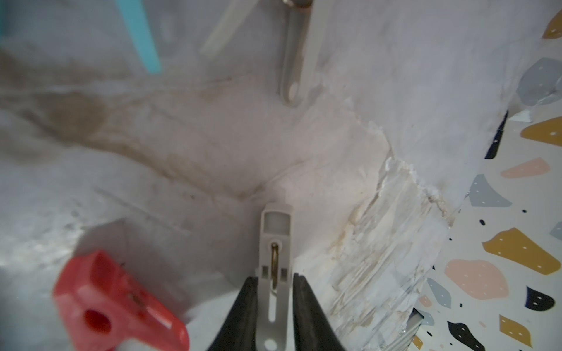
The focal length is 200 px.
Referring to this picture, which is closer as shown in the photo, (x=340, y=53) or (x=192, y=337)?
(x=340, y=53)

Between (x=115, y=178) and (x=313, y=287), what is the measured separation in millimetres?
120

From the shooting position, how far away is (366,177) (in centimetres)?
10.9

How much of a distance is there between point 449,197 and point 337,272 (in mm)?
131

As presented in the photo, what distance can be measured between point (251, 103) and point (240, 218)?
0.042 m

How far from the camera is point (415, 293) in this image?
0.250 m

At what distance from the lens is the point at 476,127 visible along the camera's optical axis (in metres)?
0.150

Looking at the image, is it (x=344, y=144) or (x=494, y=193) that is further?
(x=494, y=193)

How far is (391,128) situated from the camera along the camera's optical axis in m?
0.103

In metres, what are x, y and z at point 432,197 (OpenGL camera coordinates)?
(0.127, -0.018, -0.160)

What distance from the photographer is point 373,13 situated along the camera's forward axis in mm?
73

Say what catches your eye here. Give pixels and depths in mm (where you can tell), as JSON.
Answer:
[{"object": "pale grey clothespin", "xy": [274, 231]}, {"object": "glossy red clothespin", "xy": [115, 304], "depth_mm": 58}]

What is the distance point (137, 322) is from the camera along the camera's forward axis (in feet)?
0.207

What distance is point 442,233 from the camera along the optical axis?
8.12 inches

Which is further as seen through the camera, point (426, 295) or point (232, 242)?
point (426, 295)

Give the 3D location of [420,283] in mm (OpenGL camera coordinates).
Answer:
(177, -126, -244)

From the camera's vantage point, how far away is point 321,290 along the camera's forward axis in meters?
0.134

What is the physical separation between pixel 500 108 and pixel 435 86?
4.08 inches
